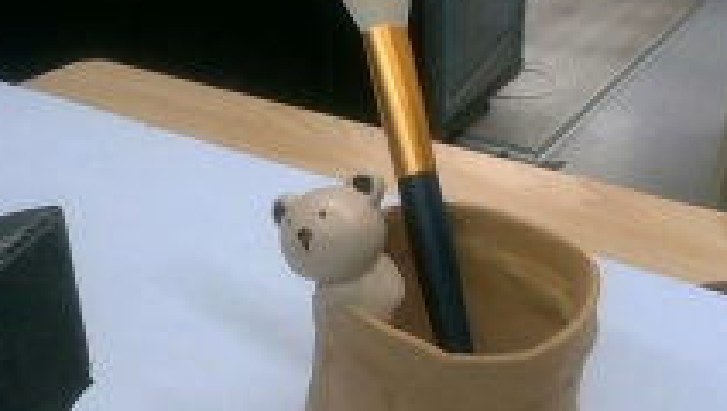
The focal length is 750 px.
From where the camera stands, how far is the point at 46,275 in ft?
0.266

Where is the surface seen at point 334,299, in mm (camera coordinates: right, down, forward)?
(-7, 25, 193)

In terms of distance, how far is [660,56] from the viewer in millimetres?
2463

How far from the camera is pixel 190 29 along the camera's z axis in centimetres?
142.5

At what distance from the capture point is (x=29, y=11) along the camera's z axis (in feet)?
3.924

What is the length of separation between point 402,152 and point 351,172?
220mm

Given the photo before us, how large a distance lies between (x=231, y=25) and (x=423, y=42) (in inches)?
16.40

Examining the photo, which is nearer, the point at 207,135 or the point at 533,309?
the point at 533,309

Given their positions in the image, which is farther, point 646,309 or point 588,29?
point 588,29

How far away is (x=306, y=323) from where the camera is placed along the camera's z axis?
11.91 inches

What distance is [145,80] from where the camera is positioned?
1.963ft

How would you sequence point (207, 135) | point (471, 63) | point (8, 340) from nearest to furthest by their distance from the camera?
point (8, 340) → point (207, 135) → point (471, 63)

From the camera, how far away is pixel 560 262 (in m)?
0.213

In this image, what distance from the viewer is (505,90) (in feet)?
7.454

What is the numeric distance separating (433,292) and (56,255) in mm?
139

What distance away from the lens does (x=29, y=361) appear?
77 mm

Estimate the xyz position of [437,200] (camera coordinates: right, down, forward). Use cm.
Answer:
(2.2, -0.1, 21.8)

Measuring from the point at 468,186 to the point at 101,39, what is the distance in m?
1.090

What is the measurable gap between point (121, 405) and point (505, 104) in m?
2.025

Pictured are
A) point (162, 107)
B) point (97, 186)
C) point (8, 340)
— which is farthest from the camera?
point (162, 107)

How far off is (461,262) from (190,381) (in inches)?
4.54

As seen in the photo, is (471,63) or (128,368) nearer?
(128,368)

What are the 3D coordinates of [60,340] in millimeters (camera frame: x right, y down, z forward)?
(-33, 15, 83)
